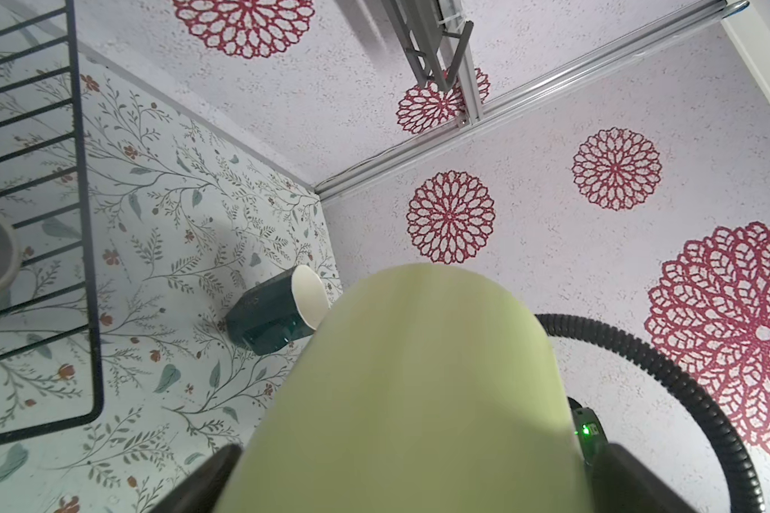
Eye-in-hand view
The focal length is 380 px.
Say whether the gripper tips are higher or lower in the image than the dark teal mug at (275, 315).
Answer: Lower.
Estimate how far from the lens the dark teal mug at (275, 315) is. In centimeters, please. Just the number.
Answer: 44.8
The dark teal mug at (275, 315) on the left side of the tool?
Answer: Yep.
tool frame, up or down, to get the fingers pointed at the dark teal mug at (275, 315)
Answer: down
